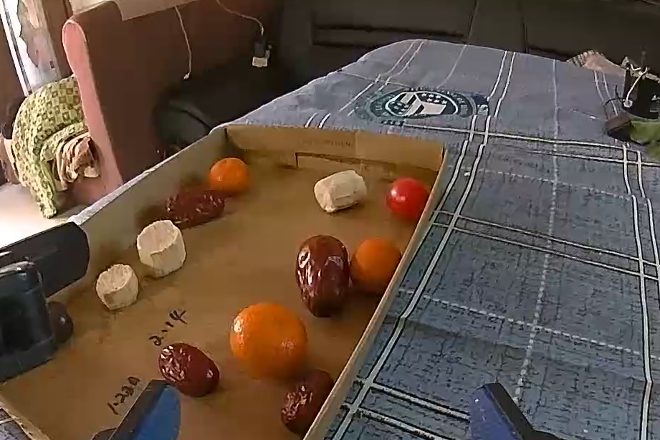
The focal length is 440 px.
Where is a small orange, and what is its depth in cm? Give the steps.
Pixel: (375, 264)
Opposite edges: (359, 290), (385, 239)
Size in the image = sqrt((385 - 359)^2 + (290 - 239)^2) = 57 px
Actual size ≈ 3.1 cm
Depth = focal length * actual size / size in the image = 440 * 3.1 / 57 = 23.9 cm
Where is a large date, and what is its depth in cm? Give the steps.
Pixel: (324, 274)
Opposite edges: (296, 279), (350, 272)
Size in the image = sqrt((350 - 296)^2 + (279 - 272)^2) = 54 px
Actual size ≈ 2.8 cm
Depth = focal length * actual size / size in the image = 440 * 2.8 / 54 = 22.8 cm
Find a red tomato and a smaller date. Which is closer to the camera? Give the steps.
Red tomato: at (408, 198), depth ≈ 28.4 cm
Smaller date: at (306, 400), depth ≈ 17.1 cm
Depths: 17.1 < 28.4
Closer to the camera: smaller date
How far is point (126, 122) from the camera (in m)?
1.408
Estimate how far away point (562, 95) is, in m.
0.492
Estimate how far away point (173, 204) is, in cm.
30.4
